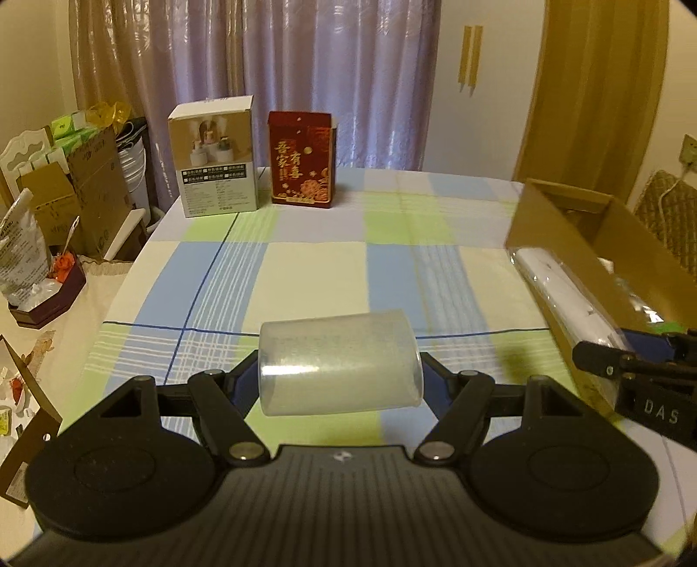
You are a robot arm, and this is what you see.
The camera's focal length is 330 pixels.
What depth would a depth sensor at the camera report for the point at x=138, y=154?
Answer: From the look of it, the point at x=138, y=154 is 117.3 centimetres from the camera.
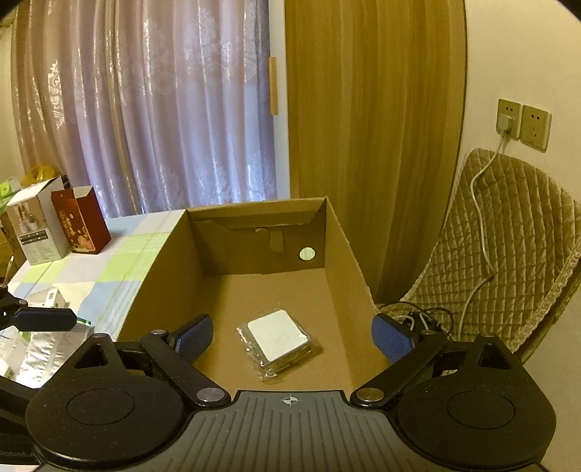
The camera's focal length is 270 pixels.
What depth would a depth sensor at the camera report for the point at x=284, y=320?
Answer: From the look of it, the point at x=284, y=320 is 31.7 centimetres from the camera.
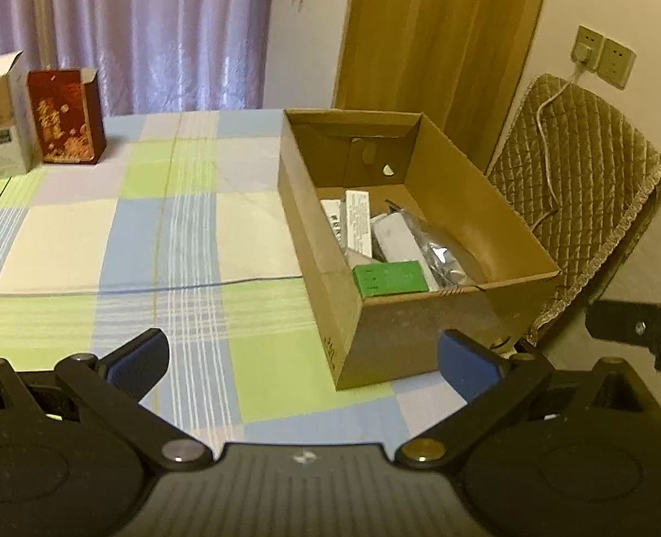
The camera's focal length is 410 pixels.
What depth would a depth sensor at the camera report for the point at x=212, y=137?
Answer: From the look of it, the point at x=212, y=137 is 68.0 centimetres from the camera.
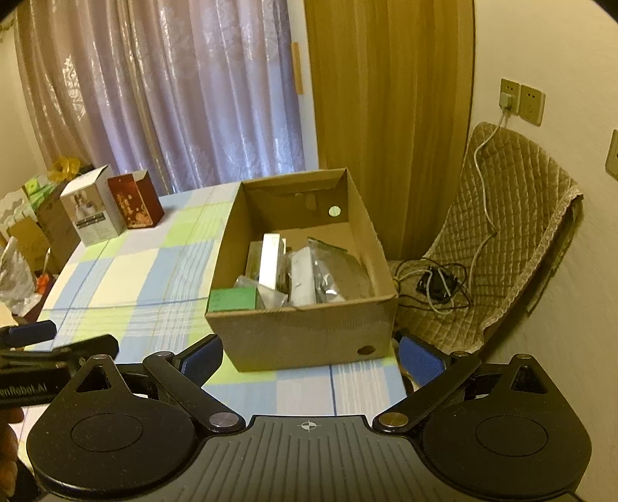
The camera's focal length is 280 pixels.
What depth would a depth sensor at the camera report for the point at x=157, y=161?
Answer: From the look of it, the point at x=157, y=161 is 147.6 centimetres from the camera.
